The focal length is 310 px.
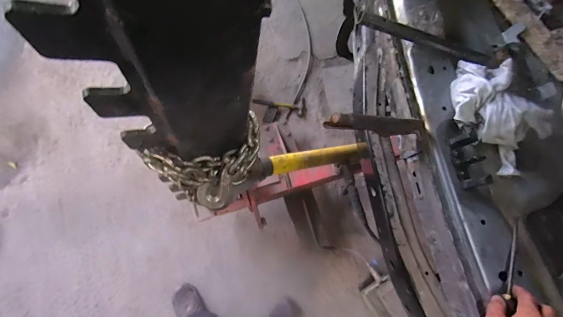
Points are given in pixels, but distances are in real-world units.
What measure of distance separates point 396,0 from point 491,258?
0.539 metres

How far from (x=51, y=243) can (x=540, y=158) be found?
1.642 m

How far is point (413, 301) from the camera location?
615mm

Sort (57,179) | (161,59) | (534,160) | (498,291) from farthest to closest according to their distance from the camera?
(57,179)
(534,160)
(498,291)
(161,59)

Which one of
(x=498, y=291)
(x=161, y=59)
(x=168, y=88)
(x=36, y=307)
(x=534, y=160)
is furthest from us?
(x=36, y=307)

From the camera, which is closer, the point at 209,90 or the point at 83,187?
the point at 209,90

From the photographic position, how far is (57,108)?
4.791 ft

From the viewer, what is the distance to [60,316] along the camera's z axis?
1.206 meters

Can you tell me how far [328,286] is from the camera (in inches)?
49.61

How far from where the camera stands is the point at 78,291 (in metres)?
1.231

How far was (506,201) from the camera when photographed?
0.556 m

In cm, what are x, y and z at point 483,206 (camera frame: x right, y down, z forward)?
(35.2, 8.3, 53.1)

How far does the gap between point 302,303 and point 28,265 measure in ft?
3.693

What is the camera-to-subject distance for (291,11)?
1667 mm

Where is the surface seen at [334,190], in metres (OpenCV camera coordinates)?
(0.232, 0.139, 1.336)

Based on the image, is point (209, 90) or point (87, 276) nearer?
point (209, 90)

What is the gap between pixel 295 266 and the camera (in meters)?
1.270

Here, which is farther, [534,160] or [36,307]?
[36,307]

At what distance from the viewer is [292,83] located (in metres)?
1.511

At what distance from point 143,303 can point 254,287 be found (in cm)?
44.3

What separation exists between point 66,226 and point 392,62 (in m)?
1.414

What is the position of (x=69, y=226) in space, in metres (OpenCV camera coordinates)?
(-0.903, 0.289, 1.301)

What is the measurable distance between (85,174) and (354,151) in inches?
46.84
